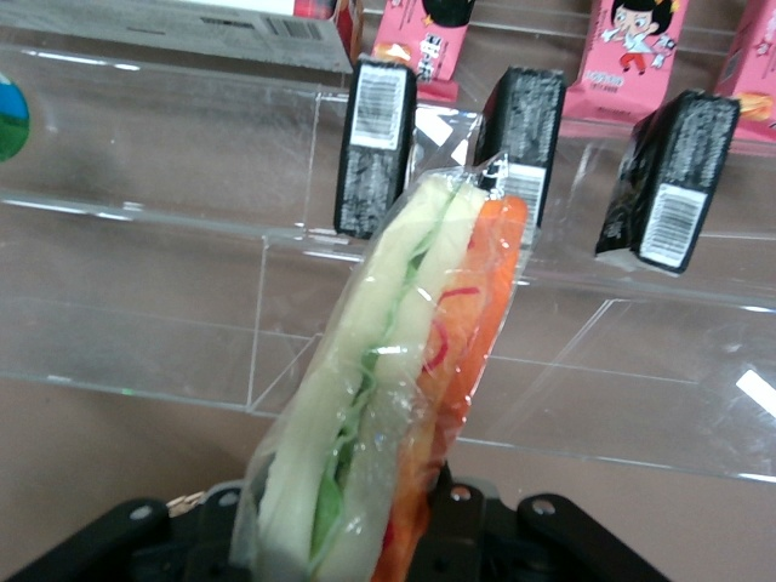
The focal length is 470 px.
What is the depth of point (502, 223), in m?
0.158
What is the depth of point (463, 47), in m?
0.327
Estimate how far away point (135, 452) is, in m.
0.366
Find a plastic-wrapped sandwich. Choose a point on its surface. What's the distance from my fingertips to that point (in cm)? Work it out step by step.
Where the fingertips would meet: at (363, 452), depth ≈ 15.5 cm
Plastic-wrapped sandwich: at (343, 472), depth ≈ 12.0 cm
Forward = object depth − fingertip depth = 12.0 − 15.5 = -3.5 cm
Right of the fingertips ≈ -0.3 cm
Down from the fingertips ≈ -0.7 cm
Straight-line distance = √(forward² + right² + down²) = √((-3.5)² + (-0.3)² + (-0.7)²) = 3.6 cm
